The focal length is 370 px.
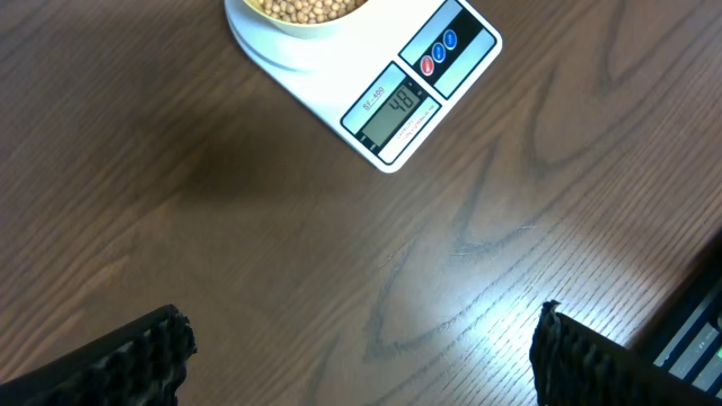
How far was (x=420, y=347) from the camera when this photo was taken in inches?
12.09

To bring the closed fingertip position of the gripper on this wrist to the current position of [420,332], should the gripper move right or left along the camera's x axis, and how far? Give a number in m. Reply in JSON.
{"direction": "right", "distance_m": 0.048}

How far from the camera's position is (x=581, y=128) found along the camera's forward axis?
12.42 inches

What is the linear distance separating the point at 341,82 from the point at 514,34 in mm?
161

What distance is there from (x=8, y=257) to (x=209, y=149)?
19.6 centimetres

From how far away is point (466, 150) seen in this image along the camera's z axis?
31.5 centimetres

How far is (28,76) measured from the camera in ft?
1.049

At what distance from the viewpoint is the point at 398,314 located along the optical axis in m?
0.309

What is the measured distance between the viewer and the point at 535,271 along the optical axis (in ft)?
1.017

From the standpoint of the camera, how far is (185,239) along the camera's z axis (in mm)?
312

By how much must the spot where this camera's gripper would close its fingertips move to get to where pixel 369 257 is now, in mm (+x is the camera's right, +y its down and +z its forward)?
(6, 12, 216)

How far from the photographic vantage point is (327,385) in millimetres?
306

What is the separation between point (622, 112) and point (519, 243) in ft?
0.480

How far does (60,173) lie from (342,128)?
250 millimetres

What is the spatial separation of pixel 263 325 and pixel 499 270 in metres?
0.205

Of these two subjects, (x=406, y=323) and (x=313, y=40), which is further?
(x=406, y=323)

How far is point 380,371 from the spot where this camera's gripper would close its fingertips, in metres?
0.237

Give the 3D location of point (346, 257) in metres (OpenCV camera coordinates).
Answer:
(-0.014, 0.046, 0.311)

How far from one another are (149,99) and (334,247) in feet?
0.680

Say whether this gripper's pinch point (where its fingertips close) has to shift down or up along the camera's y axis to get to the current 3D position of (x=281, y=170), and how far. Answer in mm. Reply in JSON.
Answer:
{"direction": "up", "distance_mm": 62}

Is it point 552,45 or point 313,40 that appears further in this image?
point 552,45

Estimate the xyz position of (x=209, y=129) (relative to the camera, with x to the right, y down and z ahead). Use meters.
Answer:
(-0.134, -0.065, 0.317)

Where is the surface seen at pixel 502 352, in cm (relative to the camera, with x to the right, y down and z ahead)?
(11.7, 12.5, 30.7)

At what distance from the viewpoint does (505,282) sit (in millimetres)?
310
